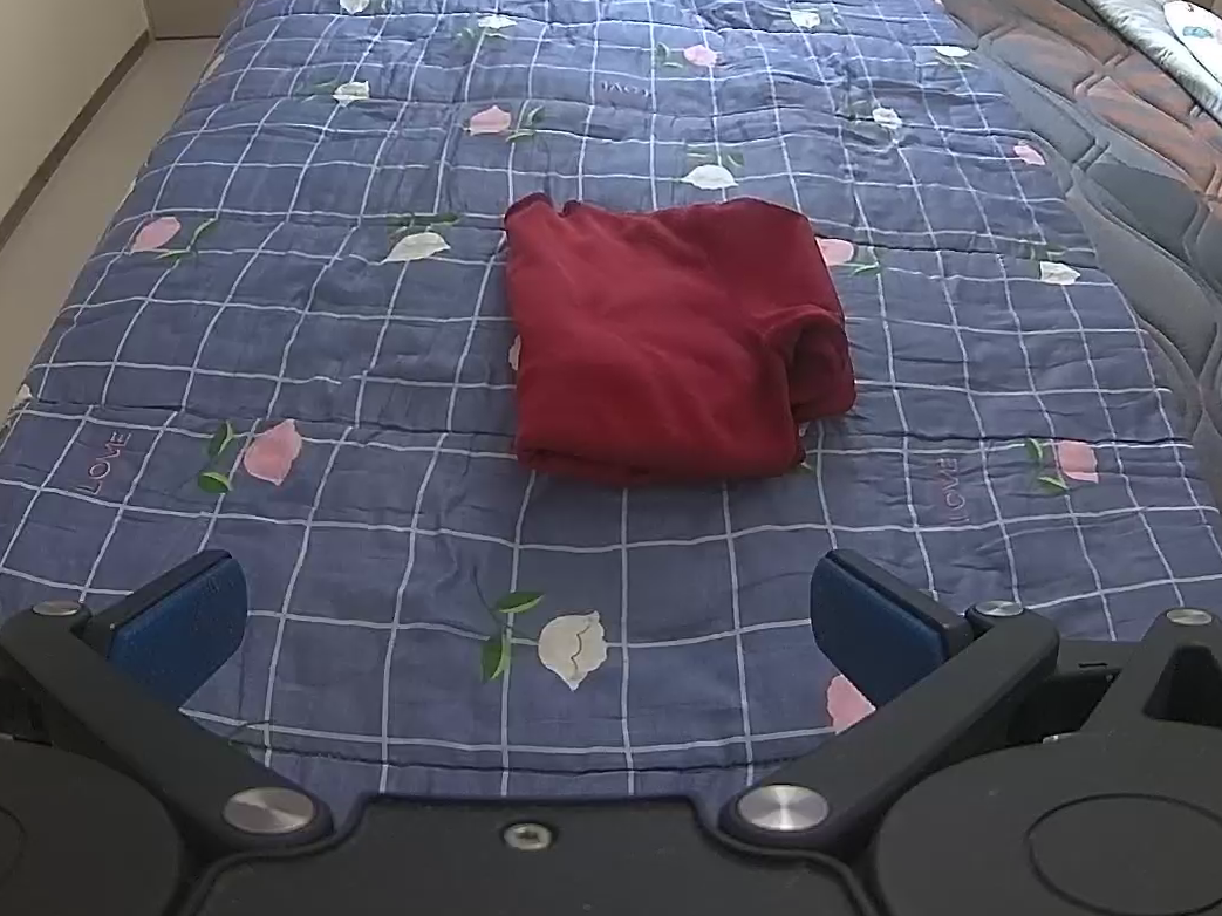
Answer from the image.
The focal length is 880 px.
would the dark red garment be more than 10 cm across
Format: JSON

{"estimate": true}

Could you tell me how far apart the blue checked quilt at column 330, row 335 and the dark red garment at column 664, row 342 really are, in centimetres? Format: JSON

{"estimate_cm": 25.0}

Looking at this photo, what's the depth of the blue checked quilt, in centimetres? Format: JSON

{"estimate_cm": 65.7}

